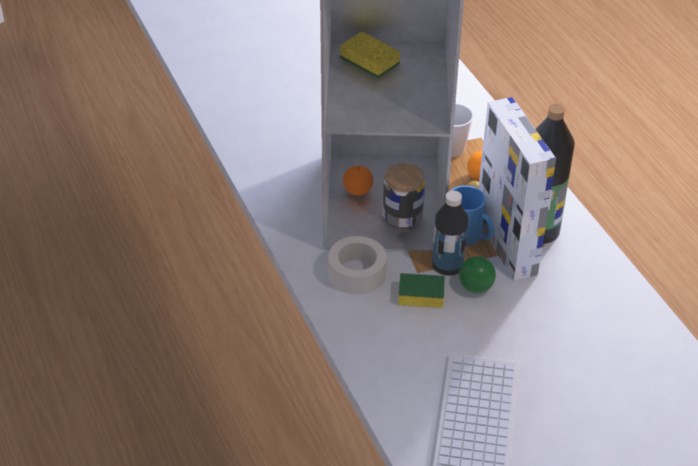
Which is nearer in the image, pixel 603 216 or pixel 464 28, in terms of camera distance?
pixel 603 216

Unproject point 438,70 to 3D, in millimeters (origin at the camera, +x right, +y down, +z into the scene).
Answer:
(175, -317, 2479)

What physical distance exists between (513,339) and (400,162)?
53.9cm

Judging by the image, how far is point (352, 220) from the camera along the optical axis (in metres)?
2.604

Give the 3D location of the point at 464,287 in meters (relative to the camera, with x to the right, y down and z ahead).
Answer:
(0.223, 0.104, 2.444)

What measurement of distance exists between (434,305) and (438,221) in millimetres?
161

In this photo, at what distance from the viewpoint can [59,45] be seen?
4.080m

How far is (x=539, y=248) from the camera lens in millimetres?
2451

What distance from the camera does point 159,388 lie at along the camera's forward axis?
3066 millimetres

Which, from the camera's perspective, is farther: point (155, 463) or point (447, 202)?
point (155, 463)

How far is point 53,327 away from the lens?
3.206 metres

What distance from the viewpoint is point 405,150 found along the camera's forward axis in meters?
2.747

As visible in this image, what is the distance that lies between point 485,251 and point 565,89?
151.4 cm

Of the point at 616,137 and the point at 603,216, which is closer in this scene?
the point at 603,216

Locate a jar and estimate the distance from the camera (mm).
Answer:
(403, 195), 2524 mm

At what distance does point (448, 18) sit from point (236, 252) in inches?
45.97

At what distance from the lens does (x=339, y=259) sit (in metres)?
2.496

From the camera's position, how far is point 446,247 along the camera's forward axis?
244.9 cm
